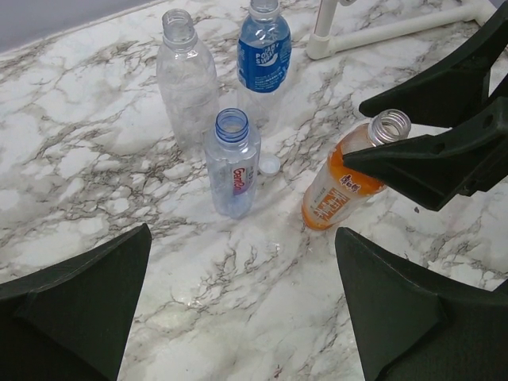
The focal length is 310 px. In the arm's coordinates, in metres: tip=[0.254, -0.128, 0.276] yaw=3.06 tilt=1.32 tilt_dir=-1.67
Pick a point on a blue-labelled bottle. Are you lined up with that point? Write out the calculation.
Blue-labelled bottle: at (232, 143)
Spot straight below the gripper: (237, 299)
Error right in the picture ≈ -0.008 m
Error up in the picture ≈ 0.114 m
Picture right, in the arm's axes = (cos(yaw), sin(yaw)) = (cos(3.06), sin(3.06)) = (-0.997, 0.082)
Picture up, in the arm's axes = (-sin(yaw), cos(yaw)) = (-0.082, -0.997)
Move = error right * picture right + error up * picture up = -0.008 * (-0.997, 0.082) + 0.114 * (-0.082, -0.997) = (-0.001, -0.114) m
New position = tip + move = (0.254, -0.128) + (-0.001, -0.114) = (0.253, -0.242) m
Distance to move = sqrt((-0.001)^2 + (-0.114)^2) = 0.114 m
Lined up (within 0.02 m)? 0.114 >= 0.02, so no
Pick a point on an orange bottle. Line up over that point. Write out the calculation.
Orange bottle: at (339, 188)
Spot straight below the gripper: (237, 299)
Error right in the picture ≈ 0.094 m
Error up in the picture ≈ 0.084 m
Picture right, in the arm's axes = (cos(yaw), sin(yaw)) = (cos(3.06), sin(3.06)) = (-0.997, 0.082)
Picture up, in the arm's axes = (-sin(yaw), cos(yaw)) = (-0.082, -0.997)
Move = error right * picture right + error up * picture up = 0.094 * (-0.997, 0.082) + 0.084 * (-0.082, -0.997) = (-0.101, -0.076) m
New position = tip + move = (0.254, -0.128) + (-0.101, -0.076) = (0.153, -0.204) m
Distance to move = sqrt((-0.101)^2 + (-0.076)^2) = 0.126 m
Lined up before the move (within 0.02 m)? 0.126 >= 0.02, so no
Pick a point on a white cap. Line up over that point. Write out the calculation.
White cap: at (268, 162)
Spot straight below the gripper: (237, 299)
Error right in the picture ≈ 0.042 m
Error up in the picture ≈ 0.193 m
Picture right, in the arm's axes = (cos(yaw), sin(yaw)) = (cos(3.06), sin(3.06)) = (-0.997, 0.082)
Picture up, in the arm's axes = (-sin(yaw), cos(yaw)) = (-0.082, -0.997)
Move = error right * picture right + error up * picture up = 0.042 * (-0.997, 0.082) + 0.193 * (-0.082, -0.997) = (-0.058, -0.189) m
New position = tip + move = (0.254, -0.128) + (-0.058, -0.189) = (0.196, -0.317) m
Distance to move = sqrt((-0.058)^2 + (-0.189)^2) = 0.198 m
Lined up before the move (within 0.02 m)? 0.198 >= 0.02, so no
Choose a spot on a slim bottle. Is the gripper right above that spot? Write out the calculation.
Slim bottle: at (186, 65)
Spot straight below the gripper: (237, 299)
Error right in the picture ≈ -0.056 m
Error up in the picture ≈ 0.199 m
Picture right, in the arm's axes = (cos(yaw), sin(yaw)) = (cos(3.06), sin(3.06)) = (-0.997, 0.082)
Picture up, in the arm's axes = (-sin(yaw), cos(yaw)) = (-0.082, -0.997)
Move = error right * picture right + error up * picture up = -0.056 * (-0.997, 0.082) + 0.199 * (-0.082, -0.997) = (0.040, -0.203) m
New position = tip + move = (0.254, -0.128) + (0.040, -0.203) = (0.294, -0.331) m
Distance to move = sqrt(0.040^2 + (-0.203)^2) = 0.207 m
Lined up (within 0.02 m)? 0.207 >= 0.02, so no
